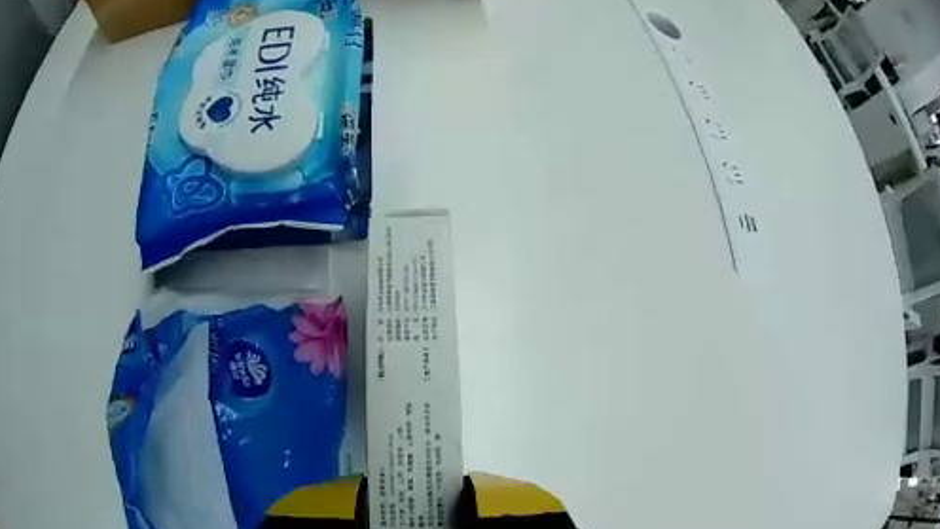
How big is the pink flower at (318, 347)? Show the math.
Actual size ≈ 2.7 cm
Edges: (318, 302), (318, 374)
Size in pixels = 374 − 302 = 72 px
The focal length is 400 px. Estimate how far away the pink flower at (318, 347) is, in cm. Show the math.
Depth = focal length × actual size / size in pixels = 400 × 2.7 / 72 = 15.0 cm
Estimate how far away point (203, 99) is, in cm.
16.2
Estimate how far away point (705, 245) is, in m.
0.22
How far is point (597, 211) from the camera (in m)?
0.21
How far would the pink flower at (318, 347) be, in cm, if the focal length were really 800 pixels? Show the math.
Depth = focal length × actual size / size in pixels = 800 × 2.7 / 72 = 30.0 cm
